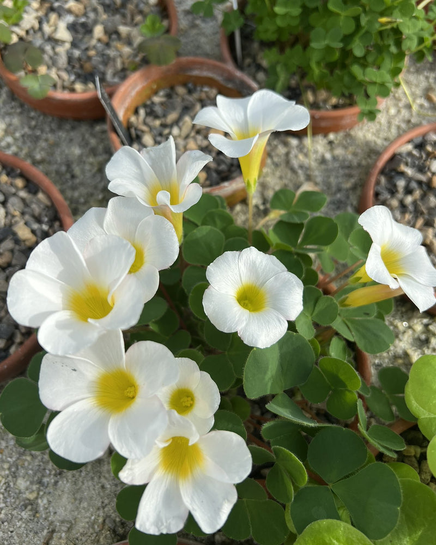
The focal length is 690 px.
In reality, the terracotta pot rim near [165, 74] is 0.09 m wide.
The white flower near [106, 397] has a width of 0.05 m.
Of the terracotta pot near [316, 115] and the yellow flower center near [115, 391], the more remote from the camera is the terracotta pot.
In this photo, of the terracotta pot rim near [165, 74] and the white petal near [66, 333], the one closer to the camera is the white petal.
